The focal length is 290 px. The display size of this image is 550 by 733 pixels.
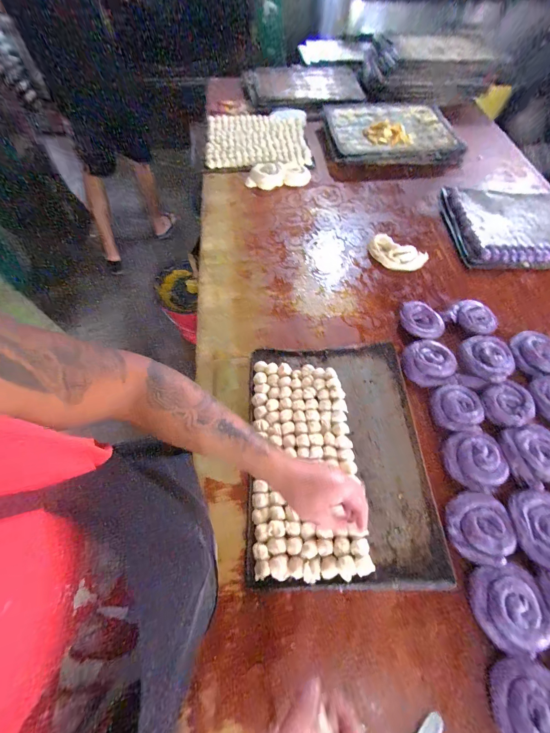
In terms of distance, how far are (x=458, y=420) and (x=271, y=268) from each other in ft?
1.96

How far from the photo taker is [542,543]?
479 mm

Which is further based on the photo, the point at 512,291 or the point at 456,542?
the point at 512,291

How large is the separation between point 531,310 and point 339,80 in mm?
1348

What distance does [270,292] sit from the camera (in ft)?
2.58

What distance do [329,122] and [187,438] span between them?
54.13 inches

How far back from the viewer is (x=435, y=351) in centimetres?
65.9

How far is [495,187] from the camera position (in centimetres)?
100.2

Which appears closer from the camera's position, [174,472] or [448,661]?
[174,472]

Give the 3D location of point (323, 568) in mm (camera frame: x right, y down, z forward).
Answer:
(77, 324, 458)

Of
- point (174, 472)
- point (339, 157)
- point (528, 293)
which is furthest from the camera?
point (339, 157)

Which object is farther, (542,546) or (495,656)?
(542,546)

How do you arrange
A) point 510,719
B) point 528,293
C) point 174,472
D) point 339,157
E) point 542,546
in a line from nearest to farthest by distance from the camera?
point 174,472 → point 510,719 → point 542,546 → point 528,293 → point 339,157

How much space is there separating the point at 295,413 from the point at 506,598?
0.44 m

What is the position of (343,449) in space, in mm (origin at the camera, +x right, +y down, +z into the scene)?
(132, 159, 549)

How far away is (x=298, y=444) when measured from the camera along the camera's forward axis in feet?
1.82

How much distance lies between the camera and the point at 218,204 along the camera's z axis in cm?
101.0

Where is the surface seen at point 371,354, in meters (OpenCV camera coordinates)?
(0.219, -0.028, 0.650)

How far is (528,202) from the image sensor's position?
0.98m

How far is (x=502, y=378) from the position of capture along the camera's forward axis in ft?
2.02

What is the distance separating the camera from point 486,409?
60.3 centimetres

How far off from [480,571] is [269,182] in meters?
1.15

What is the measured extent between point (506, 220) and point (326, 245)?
60.6 centimetres
